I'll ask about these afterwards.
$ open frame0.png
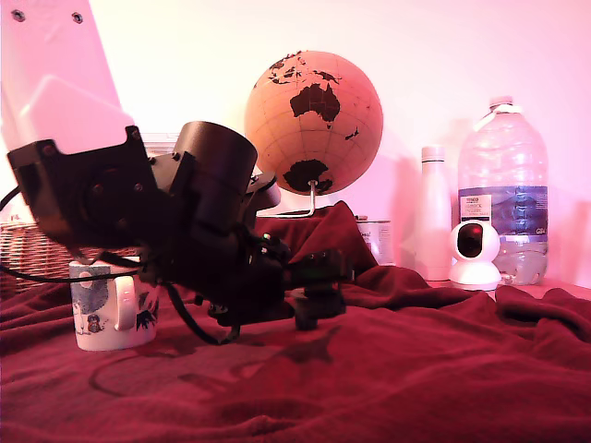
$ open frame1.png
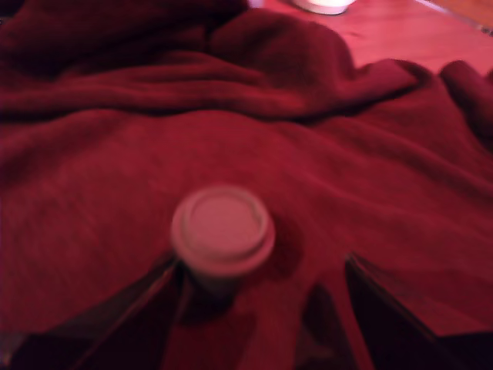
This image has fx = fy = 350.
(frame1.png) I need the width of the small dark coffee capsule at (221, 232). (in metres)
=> 0.03
